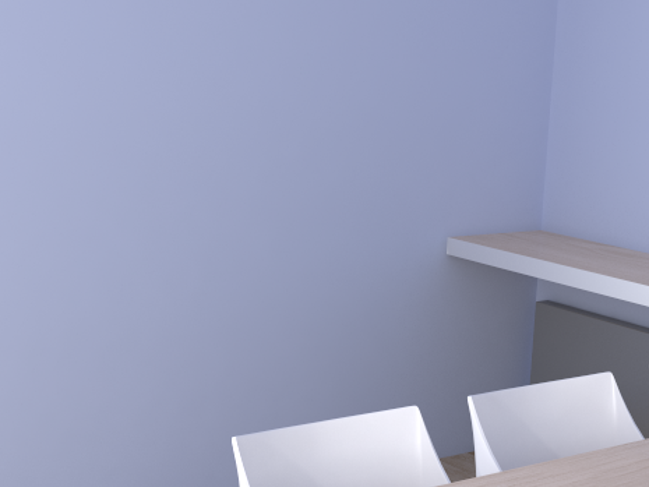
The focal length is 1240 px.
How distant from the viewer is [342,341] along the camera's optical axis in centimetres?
425

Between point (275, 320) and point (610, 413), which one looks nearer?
point (610, 413)

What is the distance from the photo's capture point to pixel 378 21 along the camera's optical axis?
4.12 m

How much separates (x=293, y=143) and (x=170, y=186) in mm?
454

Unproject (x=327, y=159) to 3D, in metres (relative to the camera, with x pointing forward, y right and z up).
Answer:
(4.09, 0.01, 0.27)

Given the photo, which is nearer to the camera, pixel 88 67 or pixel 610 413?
pixel 610 413

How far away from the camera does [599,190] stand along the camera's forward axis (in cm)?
443

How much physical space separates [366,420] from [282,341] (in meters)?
1.61

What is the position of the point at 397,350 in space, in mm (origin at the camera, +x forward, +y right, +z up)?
(4390, 259, -383)

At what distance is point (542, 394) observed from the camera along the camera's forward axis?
2.80 metres

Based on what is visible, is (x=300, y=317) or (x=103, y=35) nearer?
(x=103, y=35)

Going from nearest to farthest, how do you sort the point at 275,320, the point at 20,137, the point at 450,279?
1. the point at 20,137
2. the point at 275,320
3. the point at 450,279

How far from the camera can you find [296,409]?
4.18 metres

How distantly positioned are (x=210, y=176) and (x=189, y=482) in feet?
3.25

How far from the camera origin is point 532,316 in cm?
474

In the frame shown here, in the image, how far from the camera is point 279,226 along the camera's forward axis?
4032 millimetres

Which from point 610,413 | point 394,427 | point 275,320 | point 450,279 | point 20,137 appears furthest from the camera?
point 450,279

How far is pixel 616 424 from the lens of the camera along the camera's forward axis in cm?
283

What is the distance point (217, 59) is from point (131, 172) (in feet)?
1.43

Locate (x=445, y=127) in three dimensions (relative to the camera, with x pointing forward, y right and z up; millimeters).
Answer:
(4351, 427, 405)

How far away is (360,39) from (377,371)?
45.4 inches

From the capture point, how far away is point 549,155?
15.2ft

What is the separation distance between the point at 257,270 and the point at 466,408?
1.11 m
